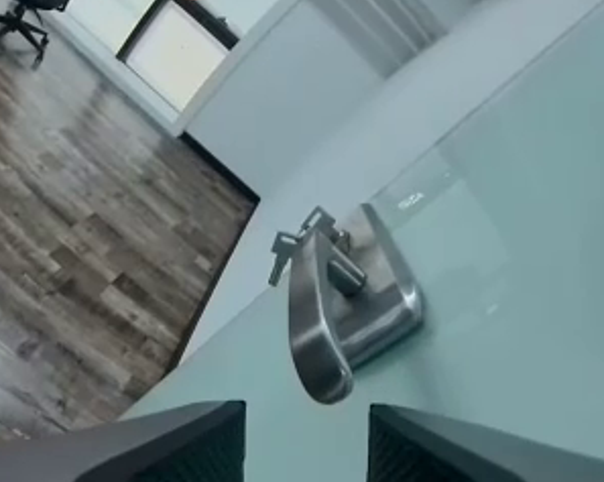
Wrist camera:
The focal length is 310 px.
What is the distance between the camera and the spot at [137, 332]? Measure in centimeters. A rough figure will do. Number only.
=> 115
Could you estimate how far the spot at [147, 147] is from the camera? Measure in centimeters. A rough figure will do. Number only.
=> 208
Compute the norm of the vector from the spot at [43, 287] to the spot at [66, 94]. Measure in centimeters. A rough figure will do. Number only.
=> 152
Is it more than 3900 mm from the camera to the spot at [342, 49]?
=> no
